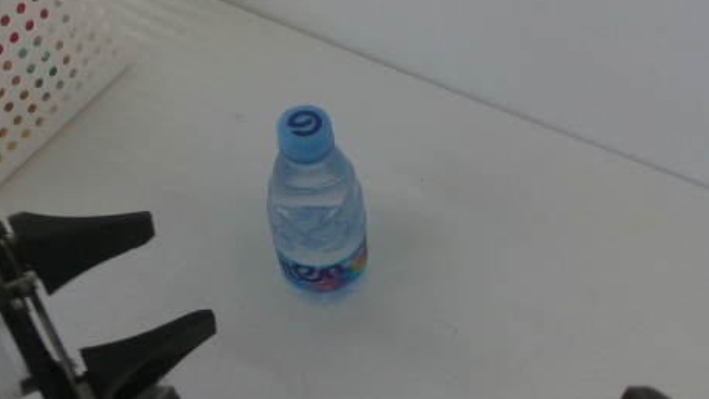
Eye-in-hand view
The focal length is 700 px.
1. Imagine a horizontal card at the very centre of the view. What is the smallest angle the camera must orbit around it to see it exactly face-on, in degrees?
37
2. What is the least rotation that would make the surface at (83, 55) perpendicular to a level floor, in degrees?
5
